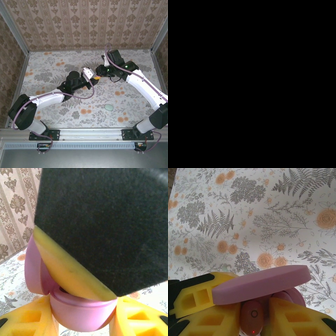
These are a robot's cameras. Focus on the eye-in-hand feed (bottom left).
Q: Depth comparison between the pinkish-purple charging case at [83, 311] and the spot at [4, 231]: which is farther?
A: The spot at [4, 231]
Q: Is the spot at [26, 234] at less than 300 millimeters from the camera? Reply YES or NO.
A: NO
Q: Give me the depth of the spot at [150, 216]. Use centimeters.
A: 3.3 centimeters
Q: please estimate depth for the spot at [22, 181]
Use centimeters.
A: 51.0 centimeters
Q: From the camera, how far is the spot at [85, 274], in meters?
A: 0.043 meters
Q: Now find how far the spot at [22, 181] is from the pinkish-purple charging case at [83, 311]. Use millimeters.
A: 586 millimeters
